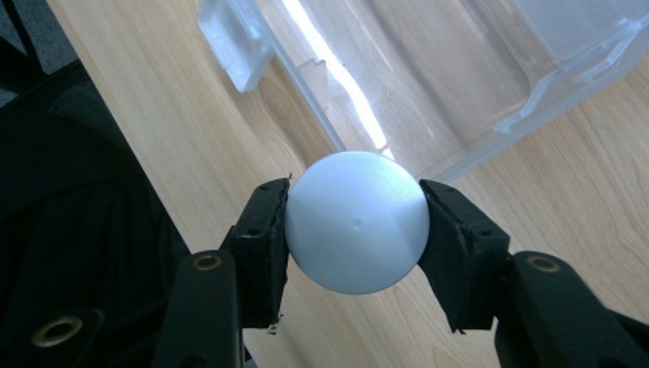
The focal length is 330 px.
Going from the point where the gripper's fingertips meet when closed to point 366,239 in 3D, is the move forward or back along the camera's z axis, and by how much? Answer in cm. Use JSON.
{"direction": "back", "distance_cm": 2.8}

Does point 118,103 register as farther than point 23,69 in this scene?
No

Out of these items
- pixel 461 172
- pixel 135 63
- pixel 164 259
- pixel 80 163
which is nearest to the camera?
pixel 461 172

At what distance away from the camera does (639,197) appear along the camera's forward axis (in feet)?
0.90

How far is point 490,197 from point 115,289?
373 mm

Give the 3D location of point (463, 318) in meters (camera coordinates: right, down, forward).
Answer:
(0.031, 0.030, 0.074)

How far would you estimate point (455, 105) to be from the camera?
0.29 metres

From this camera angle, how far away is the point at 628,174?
27.7cm

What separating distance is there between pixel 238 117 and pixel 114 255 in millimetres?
199

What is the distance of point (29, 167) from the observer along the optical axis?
12.18 inches

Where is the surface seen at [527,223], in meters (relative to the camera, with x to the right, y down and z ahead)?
(0.170, 0.033, 0.277)

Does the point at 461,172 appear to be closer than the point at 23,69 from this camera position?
Yes

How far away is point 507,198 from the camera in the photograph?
0.28m

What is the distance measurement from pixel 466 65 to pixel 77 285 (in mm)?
407

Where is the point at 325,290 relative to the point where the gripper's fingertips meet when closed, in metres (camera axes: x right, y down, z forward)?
(-0.008, 0.083, 0.167)

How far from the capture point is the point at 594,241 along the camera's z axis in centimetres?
27.4

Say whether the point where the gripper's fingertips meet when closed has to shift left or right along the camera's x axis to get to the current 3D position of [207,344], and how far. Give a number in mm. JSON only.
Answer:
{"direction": "left", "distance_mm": 26}

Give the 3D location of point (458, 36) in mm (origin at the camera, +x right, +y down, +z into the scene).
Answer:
(118, -129, 290)

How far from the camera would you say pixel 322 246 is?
0.09 metres

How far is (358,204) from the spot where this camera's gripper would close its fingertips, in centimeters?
2.7

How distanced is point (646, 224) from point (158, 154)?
1.370ft

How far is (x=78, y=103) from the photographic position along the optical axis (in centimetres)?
41.0

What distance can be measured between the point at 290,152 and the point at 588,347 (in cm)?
25.6

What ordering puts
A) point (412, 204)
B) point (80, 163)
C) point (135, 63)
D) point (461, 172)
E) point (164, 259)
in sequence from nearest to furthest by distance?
point (412, 204), point (461, 172), point (135, 63), point (80, 163), point (164, 259)

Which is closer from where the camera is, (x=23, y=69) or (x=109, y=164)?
(x=109, y=164)

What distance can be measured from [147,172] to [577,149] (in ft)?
1.22

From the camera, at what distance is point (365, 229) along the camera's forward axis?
85mm
